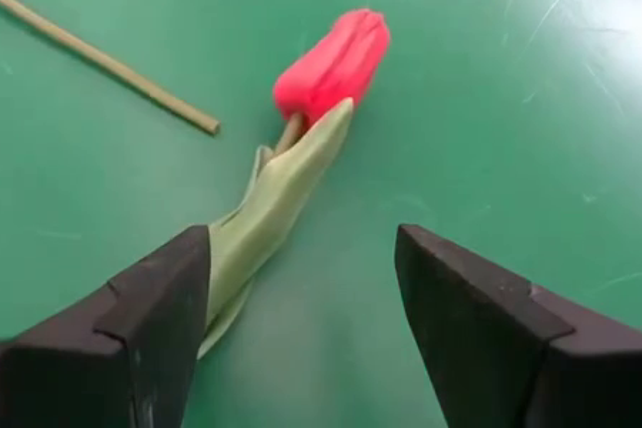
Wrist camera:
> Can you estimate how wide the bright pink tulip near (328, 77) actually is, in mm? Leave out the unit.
23
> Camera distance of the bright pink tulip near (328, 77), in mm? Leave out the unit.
151
